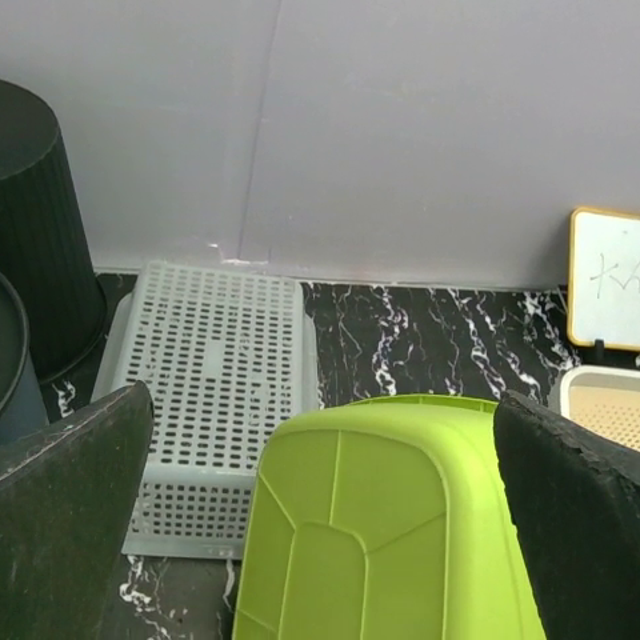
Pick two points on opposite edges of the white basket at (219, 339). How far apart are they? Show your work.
Physical size ≈ 31.8 cm
Edge pixels: (192, 556), (228, 273)
Apparent size = √((228 − 192)² + (556 − 273)²) = 285 px
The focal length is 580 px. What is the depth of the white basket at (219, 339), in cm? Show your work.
Distance = focal length × physical size ÷ apparent size = 580 × 31.8 ÷ 285 = 64.7 cm
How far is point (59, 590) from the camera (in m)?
0.094
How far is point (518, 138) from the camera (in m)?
0.767
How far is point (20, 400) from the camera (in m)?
0.405
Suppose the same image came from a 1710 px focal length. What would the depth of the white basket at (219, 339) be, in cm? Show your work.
Distance = focal length × physical size ÷ apparent size = 1710 × 31.8 ÷ 285 = 190.8 cm
